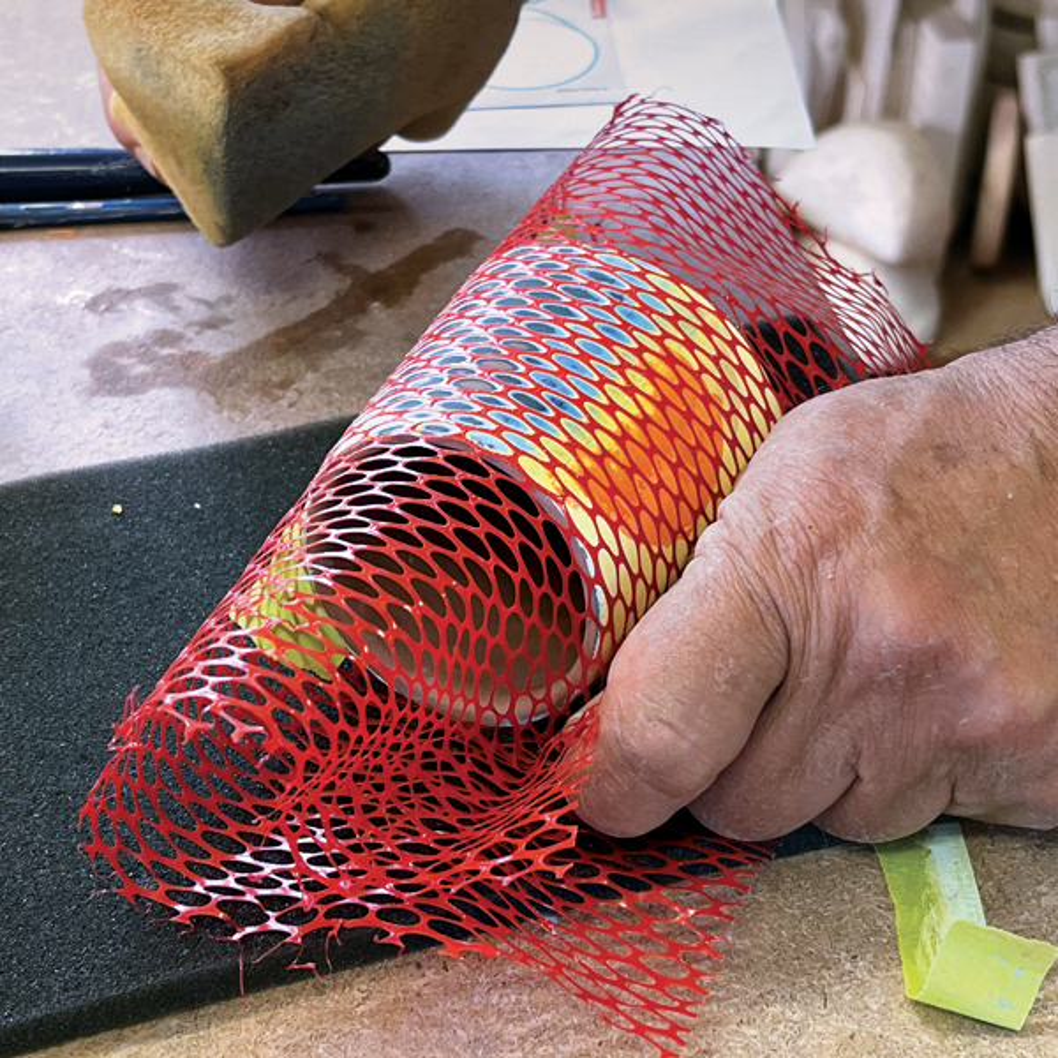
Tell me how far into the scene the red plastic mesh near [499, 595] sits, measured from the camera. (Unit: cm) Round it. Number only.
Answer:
49
